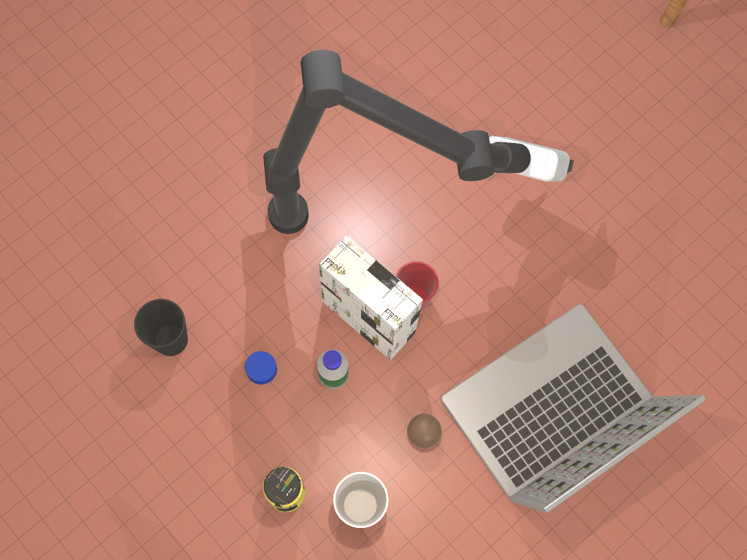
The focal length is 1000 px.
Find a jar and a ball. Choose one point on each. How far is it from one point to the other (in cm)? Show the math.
Jar: at (284, 489), depth ≈ 152.8 cm
Ball: at (424, 431), depth ≈ 162.4 cm
Difference across the image ≈ 23.0 cm
Depth difference = 162.4 - 152.8 = 9.6 cm
Total distance = √(difference across the image² + depth difference²) = √(23.0² + 9.6²) = 24.9 cm
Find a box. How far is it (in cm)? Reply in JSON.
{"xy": [369, 297], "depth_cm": 153.4}
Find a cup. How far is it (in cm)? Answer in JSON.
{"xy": [419, 280], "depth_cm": 172.7}
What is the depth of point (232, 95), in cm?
186.4
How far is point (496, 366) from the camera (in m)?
1.704
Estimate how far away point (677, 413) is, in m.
1.508
